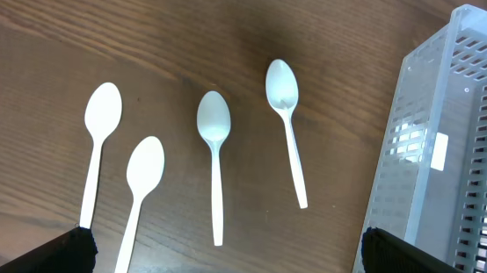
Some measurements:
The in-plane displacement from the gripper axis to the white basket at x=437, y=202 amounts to 24.8 cm to the right and 13.5 cm down.
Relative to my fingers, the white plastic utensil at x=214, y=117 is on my left.
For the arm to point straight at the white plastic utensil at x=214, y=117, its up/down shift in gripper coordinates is 4.2 cm down.
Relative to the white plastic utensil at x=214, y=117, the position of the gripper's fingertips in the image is lower.
